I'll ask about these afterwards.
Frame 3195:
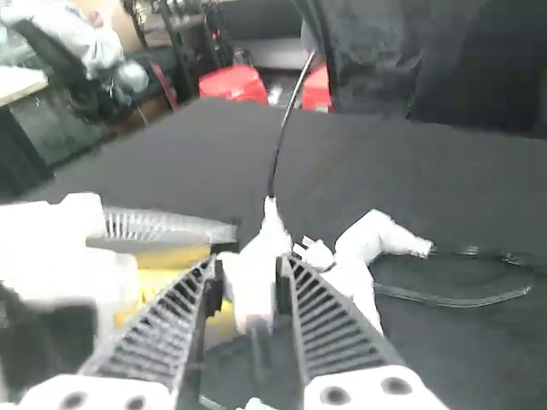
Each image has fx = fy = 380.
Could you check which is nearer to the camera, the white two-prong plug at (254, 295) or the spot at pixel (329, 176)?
That would be the white two-prong plug at (254, 295).
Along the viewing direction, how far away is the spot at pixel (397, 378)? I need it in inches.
Somewhere near 3 inches.
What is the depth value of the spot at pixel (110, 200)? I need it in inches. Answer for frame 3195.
Somewhere near 18 inches.
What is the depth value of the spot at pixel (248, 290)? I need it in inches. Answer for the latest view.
Its depth is about 5 inches.
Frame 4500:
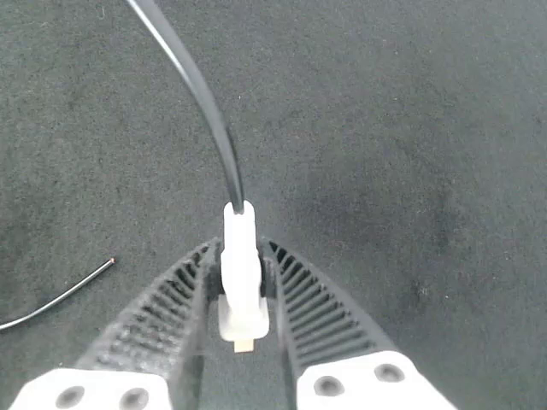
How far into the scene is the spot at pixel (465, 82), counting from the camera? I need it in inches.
Its depth is about 10 inches.
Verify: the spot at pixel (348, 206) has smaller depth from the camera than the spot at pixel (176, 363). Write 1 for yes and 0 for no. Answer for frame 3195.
0
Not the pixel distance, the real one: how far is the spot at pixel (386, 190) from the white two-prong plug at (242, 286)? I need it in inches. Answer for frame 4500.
That's roughly 5 inches.
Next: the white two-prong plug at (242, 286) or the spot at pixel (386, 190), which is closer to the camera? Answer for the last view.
I'd say the white two-prong plug at (242, 286).
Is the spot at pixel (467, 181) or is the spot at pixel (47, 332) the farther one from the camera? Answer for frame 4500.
The farther one is the spot at pixel (467, 181).
